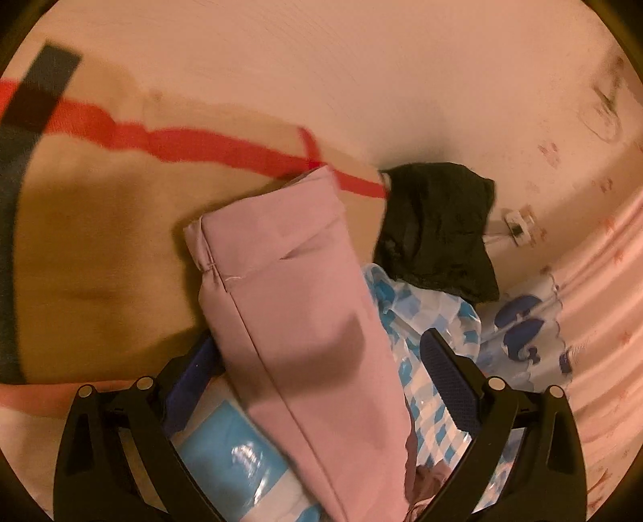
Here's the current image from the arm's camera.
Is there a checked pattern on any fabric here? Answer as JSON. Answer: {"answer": "yes"}
From this vantage point, how far off is the point at column 469, row 423? [centimetres] No need to be exact. Leave out the unit. Answer: 6
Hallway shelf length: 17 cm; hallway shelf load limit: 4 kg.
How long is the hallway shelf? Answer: 17 cm
Please tell me whether the point at column 500, row 273 or the point at column 140, row 384 is farther from the camera. Answer: point at column 500, row 273
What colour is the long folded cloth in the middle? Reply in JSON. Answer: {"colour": "pink"}
Which is nearer to the camera, would you say: the black garment at column 437, row 229 or the point at column 286, row 155? Answer: point at column 286, row 155
For this image, determine the depth of the point at column 135, row 277. [centimetres] No need to be exact. Leave out the unit. Answer: 8
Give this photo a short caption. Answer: Gripper over folded fabrics
